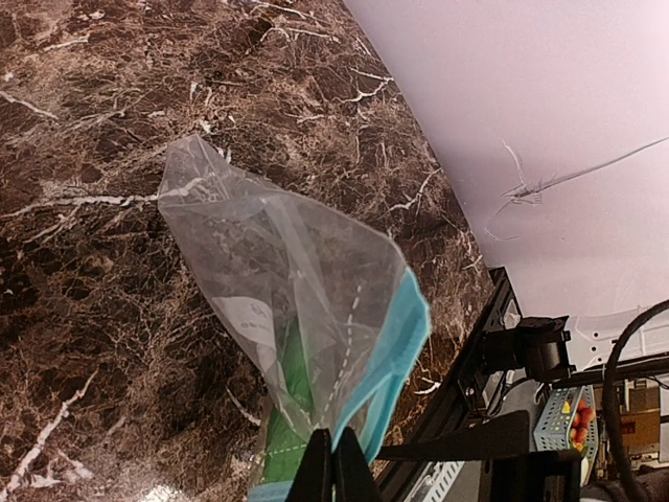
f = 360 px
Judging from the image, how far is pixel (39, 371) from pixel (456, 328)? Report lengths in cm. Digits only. 47.9
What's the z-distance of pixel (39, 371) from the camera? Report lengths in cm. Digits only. 16.5
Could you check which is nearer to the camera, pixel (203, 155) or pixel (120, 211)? pixel (120, 211)
